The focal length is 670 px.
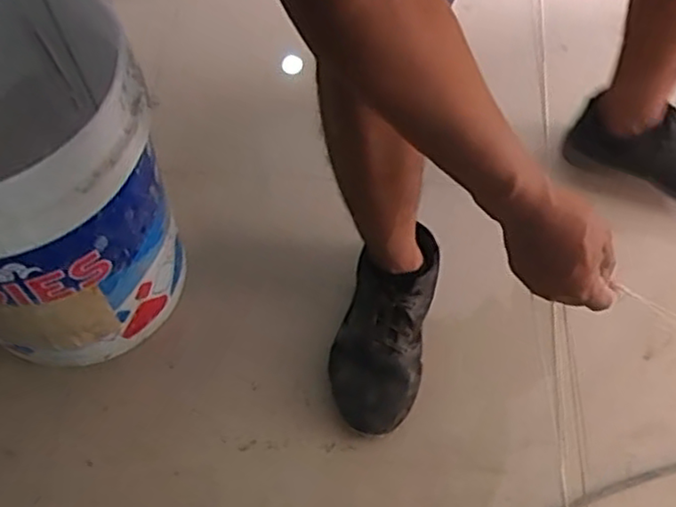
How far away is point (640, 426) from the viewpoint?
0.75 metres

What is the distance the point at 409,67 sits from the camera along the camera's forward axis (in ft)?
1.36

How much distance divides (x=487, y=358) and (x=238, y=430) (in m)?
0.77

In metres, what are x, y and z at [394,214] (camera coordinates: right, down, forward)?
(0.058, -0.037, 0.694)

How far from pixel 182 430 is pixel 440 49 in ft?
1.74

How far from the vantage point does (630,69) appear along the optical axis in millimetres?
797

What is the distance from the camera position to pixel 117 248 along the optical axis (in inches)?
26.86

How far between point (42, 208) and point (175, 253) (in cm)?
26.3

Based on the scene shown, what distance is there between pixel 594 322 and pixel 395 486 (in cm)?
31.3

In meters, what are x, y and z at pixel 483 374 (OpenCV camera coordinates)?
(0.305, 0.259, 1.387)

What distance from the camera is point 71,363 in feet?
2.58

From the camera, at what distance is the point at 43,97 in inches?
29.61

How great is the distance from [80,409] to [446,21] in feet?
1.95

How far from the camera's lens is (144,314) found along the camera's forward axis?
2.595 feet

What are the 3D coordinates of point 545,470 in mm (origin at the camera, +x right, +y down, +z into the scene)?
(231, 244, 725)

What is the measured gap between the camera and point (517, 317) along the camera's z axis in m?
1.41

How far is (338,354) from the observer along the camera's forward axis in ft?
2.52
